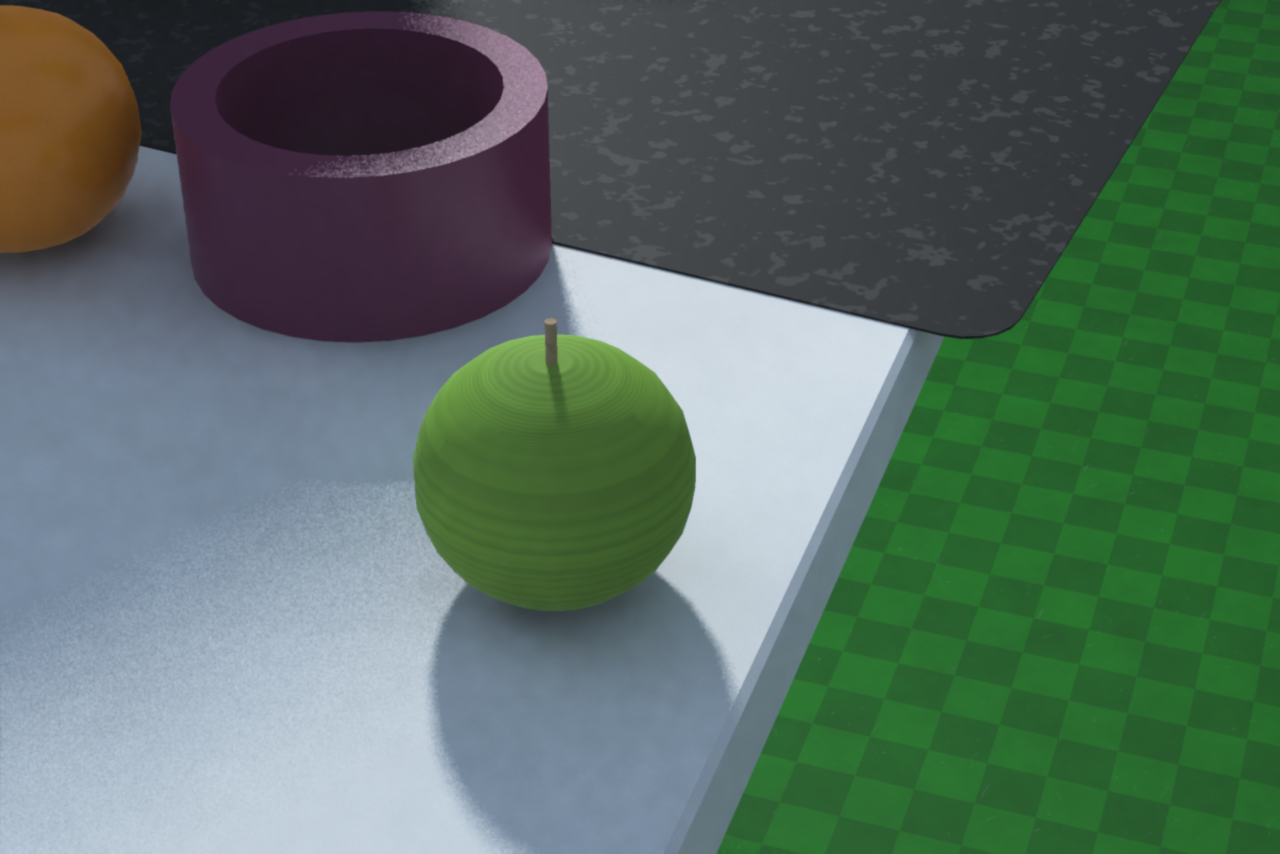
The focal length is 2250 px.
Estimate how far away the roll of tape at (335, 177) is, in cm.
58.5
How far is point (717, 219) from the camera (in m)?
0.635
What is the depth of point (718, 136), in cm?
67.7
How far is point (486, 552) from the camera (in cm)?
46.5
